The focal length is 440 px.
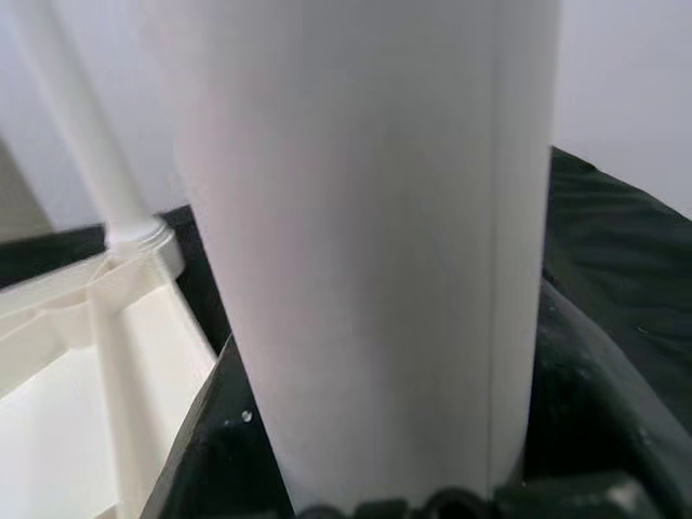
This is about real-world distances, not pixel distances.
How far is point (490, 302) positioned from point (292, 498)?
0.133 feet

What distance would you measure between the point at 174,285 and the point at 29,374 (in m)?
0.108

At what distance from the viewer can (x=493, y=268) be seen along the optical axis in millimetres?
64

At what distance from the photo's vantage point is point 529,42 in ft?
0.179

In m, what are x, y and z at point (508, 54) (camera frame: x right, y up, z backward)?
(0.020, 0.025, -0.054)

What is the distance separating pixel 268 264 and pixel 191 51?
1.13 inches

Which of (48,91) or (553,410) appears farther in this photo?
(48,91)

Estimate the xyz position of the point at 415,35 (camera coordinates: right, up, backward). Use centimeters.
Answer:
(0.8, 2.6, -5.2)

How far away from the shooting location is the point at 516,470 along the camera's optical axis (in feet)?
0.208

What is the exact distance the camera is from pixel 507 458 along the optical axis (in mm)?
62

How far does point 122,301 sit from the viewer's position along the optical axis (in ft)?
1.123

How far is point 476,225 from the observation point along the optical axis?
0.200 ft

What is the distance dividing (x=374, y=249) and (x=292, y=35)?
2.9cm

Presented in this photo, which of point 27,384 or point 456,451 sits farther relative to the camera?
point 27,384

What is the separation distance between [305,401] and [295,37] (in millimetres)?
46

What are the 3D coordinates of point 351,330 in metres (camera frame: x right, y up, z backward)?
(0.001, -0.011, -0.063)

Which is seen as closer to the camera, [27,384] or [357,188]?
[357,188]

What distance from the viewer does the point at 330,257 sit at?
61 mm

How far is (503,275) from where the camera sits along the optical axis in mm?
65

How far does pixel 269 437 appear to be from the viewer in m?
0.061
